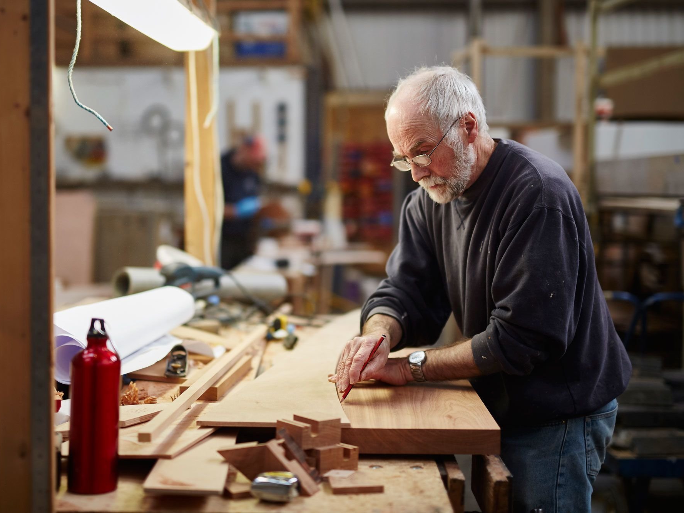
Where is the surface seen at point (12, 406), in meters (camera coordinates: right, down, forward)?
(-0.62, 0.29, 1.22)

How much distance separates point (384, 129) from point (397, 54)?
1529 millimetres

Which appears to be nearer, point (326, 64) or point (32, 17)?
point (32, 17)

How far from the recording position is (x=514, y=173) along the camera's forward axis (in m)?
1.76

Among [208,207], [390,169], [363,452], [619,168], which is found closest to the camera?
[363,452]

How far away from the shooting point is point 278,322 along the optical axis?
2.63 m

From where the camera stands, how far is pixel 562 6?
33.6ft

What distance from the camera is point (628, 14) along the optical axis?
10436mm

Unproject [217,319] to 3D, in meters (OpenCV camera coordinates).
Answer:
(-0.52, 0.26, 2.64)

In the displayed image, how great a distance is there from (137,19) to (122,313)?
0.90 metres

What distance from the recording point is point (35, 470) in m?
1.20

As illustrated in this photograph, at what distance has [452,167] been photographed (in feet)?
5.97

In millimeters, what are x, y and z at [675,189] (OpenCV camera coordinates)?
(2153, -432, 4051)

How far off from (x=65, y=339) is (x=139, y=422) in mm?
367

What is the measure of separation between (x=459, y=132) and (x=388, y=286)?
0.59 meters

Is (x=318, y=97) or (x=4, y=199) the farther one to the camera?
(x=318, y=97)

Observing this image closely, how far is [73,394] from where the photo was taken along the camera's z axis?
124 cm

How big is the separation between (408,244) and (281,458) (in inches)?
42.5

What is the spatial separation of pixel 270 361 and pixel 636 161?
11.7ft

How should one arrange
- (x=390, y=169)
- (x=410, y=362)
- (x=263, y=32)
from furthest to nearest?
(x=390, y=169) > (x=263, y=32) > (x=410, y=362)

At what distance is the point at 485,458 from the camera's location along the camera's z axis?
146 cm

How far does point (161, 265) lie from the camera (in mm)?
2827

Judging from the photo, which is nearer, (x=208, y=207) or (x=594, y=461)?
(x=594, y=461)
